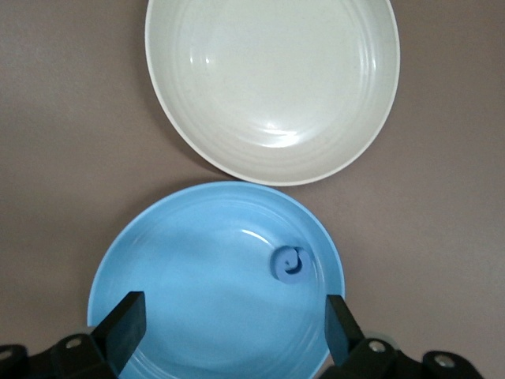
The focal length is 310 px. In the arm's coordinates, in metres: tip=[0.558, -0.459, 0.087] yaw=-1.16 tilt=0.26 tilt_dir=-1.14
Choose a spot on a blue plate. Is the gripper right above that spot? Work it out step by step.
Blue plate: at (197, 250)
Going straight down, the gripper lands at: (214, 261)
Gap right in the picture ≈ -0.013 m
Gap up in the picture ≈ 0.010 m
Picture right, in the arm's axes = (cos(yaw), sin(yaw)) = (cos(-1.16), sin(-1.16)) = (0.399, -0.917)
Picture up, in the arm's axes = (-sin(yaw), cos(yaw)) = (0.917, 0.399)
Move = gap right × picture right + gap up × picture up = -0.013 × (0.399, -0.917) + 0.010 × (0.917, 0.399) = (0.004, 0.016) m
New position = tip + move = (0.558, -0.459) + (0.004, 0.016) = (0.562, -0.443) m
Distance to move = √(0.004² + 0.016²) = 0.016 m
Lined up (within 0.02 m)? 0.016 < 0.02, so yes
